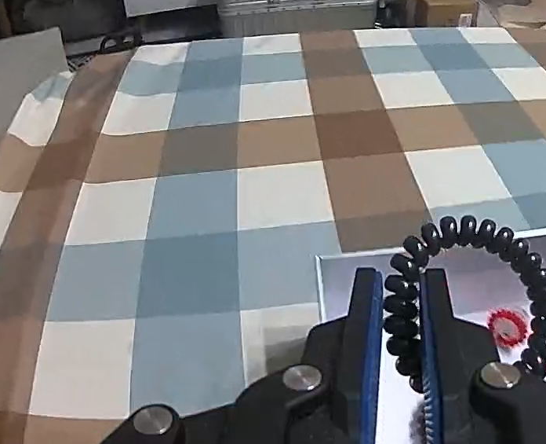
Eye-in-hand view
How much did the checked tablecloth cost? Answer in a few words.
Can't tell from the photo.
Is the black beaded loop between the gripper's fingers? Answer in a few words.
Yes, it's between them.
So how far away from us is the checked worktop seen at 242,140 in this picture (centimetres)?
approximately 38.9 centimeters
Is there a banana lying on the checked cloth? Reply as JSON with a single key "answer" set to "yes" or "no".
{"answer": "no"}
